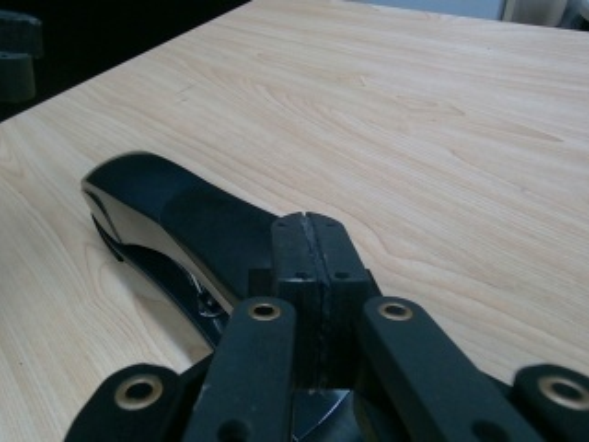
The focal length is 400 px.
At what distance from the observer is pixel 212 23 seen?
1.885 ft

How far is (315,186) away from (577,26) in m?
1.82

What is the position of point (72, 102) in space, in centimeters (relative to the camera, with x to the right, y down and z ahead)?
(-26.0, -14.0, 45.2)

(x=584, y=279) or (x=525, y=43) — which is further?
(x=525, y=43)

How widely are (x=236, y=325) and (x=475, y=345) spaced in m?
0.17

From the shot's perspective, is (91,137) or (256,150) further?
(91,137)

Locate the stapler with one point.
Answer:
(184, 229)

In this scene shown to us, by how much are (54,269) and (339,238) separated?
247mm

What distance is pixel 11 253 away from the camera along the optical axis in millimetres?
282

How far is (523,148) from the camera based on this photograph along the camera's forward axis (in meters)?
0.30

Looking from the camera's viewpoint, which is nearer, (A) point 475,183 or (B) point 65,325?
(B) point 65,325

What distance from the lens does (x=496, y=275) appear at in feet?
0.74

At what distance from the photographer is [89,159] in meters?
0.36

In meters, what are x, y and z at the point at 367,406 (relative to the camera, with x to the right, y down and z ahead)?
(0.013, 0.033, 0.072)

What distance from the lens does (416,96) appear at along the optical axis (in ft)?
1.19

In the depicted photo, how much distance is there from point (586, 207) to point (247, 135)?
25.0cm

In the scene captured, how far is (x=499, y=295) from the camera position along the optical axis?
0.710ft

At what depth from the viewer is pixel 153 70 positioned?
1.590 feet
